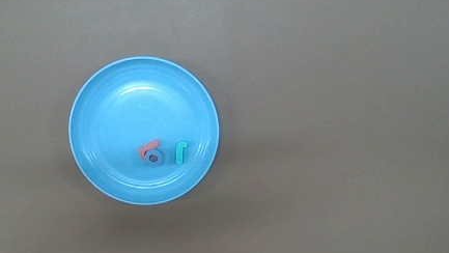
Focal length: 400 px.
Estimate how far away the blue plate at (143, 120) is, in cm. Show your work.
True span ≈ 19.5 cm
Edge pixels: (69, 131), (218, 131)
Span in the image = 218 − 69 = 149 px
Depth = focal length × true span ÷ span in the image = 400 × 19.5 ÷ 149 = 52.3 cm
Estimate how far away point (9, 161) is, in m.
0.56
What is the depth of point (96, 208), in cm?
57.2
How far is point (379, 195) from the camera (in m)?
0.57
